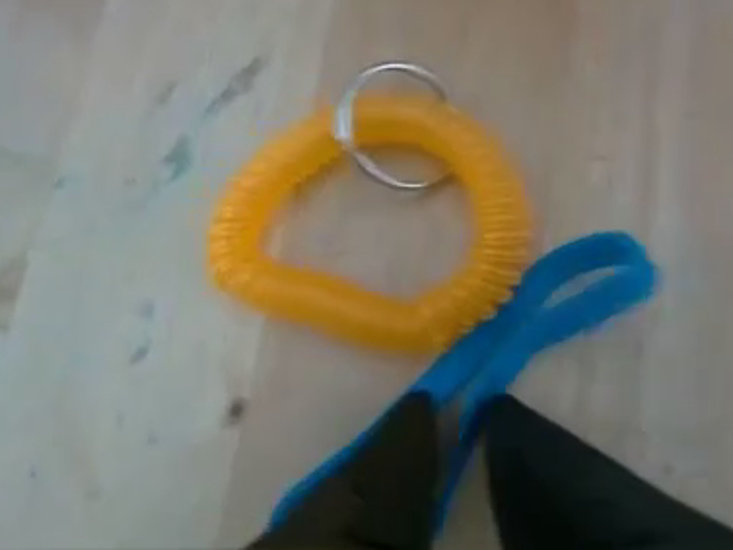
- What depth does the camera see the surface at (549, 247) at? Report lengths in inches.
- Approximately 4.0 inches.
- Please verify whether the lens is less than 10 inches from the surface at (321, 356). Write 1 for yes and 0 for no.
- 1
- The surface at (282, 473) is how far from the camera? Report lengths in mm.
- Approximately 98 millimeters.
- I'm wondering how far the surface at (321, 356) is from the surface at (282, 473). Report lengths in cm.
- Approximately 1.9 centimeters.
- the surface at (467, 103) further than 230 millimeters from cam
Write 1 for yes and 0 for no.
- 0
